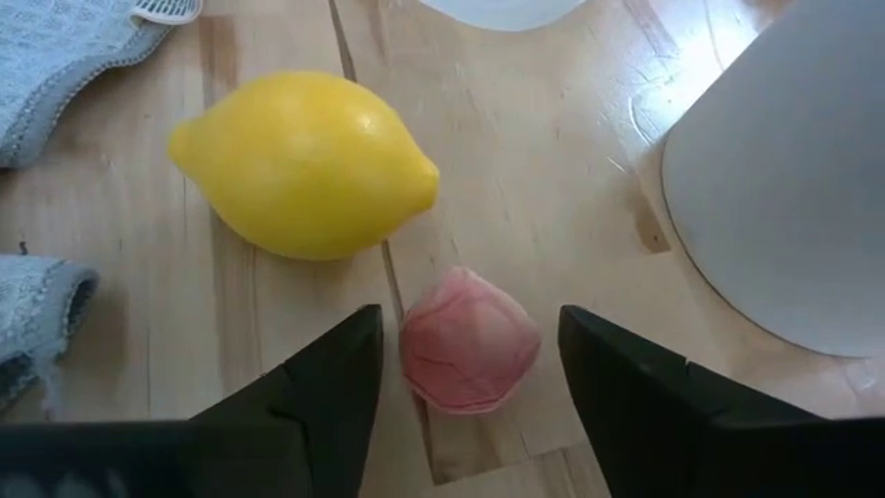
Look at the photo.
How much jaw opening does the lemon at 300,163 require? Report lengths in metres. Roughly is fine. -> Looks like 0.05 metres.
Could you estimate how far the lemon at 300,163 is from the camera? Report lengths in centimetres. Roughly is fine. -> That's 9 centimetres.
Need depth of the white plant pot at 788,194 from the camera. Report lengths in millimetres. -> Roughly 108 millimetres from the viewpoint.
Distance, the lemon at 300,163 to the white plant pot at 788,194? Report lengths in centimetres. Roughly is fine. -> About 11 centimetres apart.
